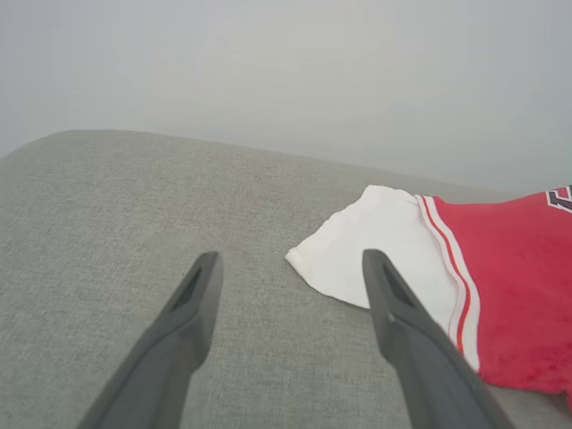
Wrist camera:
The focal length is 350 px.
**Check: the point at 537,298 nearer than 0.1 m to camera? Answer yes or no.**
no

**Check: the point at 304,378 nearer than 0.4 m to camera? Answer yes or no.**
yes

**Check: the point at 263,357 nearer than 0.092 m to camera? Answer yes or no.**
no

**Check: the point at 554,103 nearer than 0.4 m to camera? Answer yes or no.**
no

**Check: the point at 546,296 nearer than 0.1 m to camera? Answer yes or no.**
no

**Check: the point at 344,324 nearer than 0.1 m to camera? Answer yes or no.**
no

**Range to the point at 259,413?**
0.18 m

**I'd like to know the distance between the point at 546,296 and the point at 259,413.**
0.19 m

